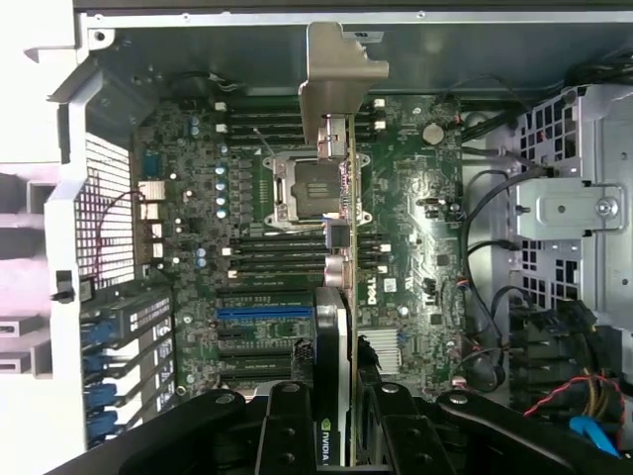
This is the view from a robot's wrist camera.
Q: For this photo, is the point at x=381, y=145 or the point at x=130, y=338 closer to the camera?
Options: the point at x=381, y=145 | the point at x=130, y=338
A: the point at x=130, y=338
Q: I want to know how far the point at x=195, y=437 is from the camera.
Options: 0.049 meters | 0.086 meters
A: 0.086 meters
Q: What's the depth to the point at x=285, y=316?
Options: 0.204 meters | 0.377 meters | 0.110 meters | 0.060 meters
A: 0.377 meters
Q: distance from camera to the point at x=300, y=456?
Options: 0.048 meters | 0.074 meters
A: 0.074 meters
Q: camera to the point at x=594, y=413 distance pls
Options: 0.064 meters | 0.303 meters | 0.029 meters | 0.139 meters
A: 0.303 meters
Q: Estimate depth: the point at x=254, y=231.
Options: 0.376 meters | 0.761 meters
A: 0.376 meters
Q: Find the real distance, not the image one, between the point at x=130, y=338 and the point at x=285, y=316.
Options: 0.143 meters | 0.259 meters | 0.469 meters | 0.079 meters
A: 0.143 meters
